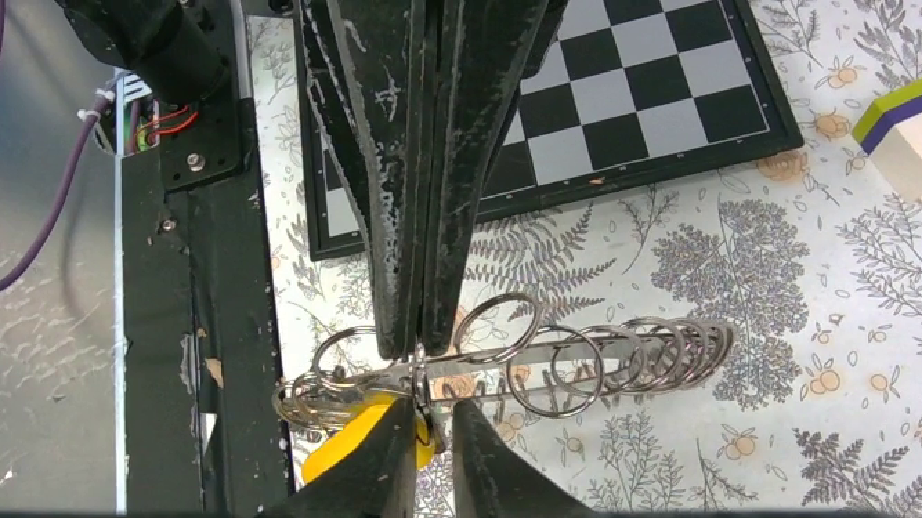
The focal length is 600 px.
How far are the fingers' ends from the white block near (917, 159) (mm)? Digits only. 342
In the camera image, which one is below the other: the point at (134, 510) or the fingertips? the point at (134, 510)
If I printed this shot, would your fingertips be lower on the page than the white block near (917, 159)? yes
